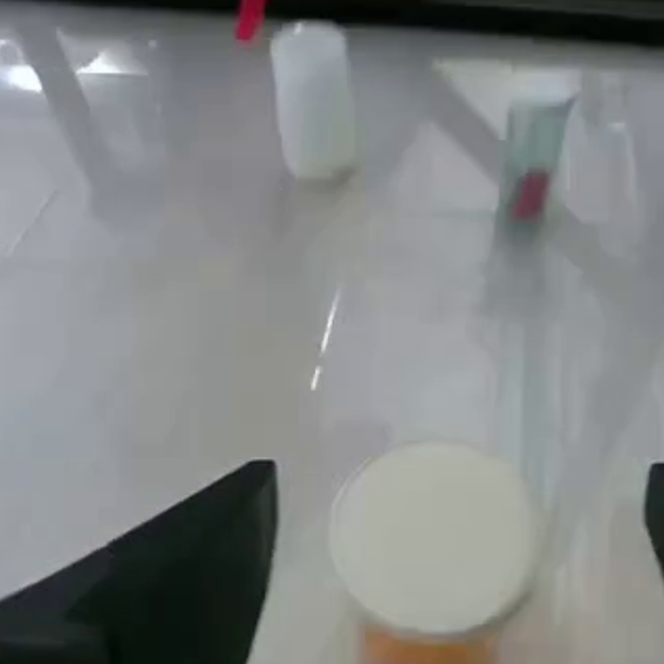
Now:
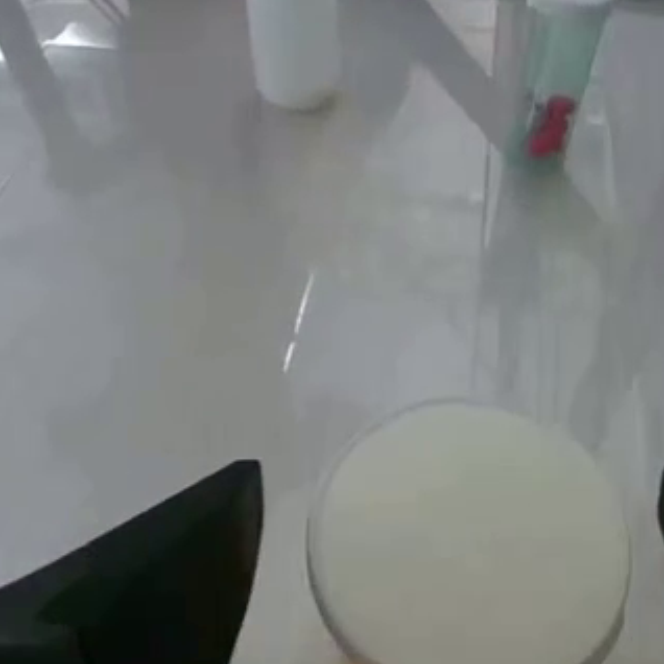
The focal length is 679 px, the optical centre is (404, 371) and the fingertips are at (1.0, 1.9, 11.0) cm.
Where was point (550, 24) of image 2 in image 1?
[525, 117]
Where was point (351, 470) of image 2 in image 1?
[358, 497]
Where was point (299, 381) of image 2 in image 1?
[324, 403]
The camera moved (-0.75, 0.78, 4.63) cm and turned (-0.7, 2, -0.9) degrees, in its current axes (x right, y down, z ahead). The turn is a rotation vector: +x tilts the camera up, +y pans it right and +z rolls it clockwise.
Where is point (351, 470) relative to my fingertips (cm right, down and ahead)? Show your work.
In image 1: (358, 497)
Lens distortion: small
With the camera's turn undone = (358, 497) rotated by (0.7, -2, 0.9) degrees = (332, 488)
Parallax in x = 332 − 351 = -19 px
Pixels from centre = 332 − 404 = -72 px
Depth = (focal length × move right − pixels from centre × move ahead) ÷ parallax = (679 × (-0.75) − (-72) × 4.63) ÷ (-19) = (-509.25 − (-333.36)) ÷ (-19) = -175.89 ÷ (-19) = 9.3 cm
Right of the camera = (x − centre x) × depth ÷ focal length = (351 − 404) × 9.3 ÷ 679 = -0.7 cm
Down from the camera = (y − centre y) × depth ÷ focal length = (470 − 371) × 9.3 ÷ 679 = 1.4 cm
Offset = (right, down, depth) − fingertips = (-0.7, 1.4, 9.3) − (1.0, 1.9, 11.0) = (-1.7, -0.5, -1.7) cm
Between the fingers? maybe
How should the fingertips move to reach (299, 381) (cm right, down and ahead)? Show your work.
In image 1: (324, 403)
Lens distortion: small, but there's too little parallax to triangulate reliably
Estimated depth ≈ 19.0 cm
Right of the camera = (x − centre x) × depth ÷ focal length = (299 − 404) × 19.0 ÷ 679 = -2.9 cm
Down from the camera = (y − centre y) × depth ÷ focal length = (381 − 371) × 19.0 ÷ 679 = 0.3 cm
Offset = (right, down, depth) − fingertips = (-2.9, 0.3, 19.0) − (1.0, 1.9, 11.0) = (-3.9, -1.6, 8.0) cm
Between the fingers? no
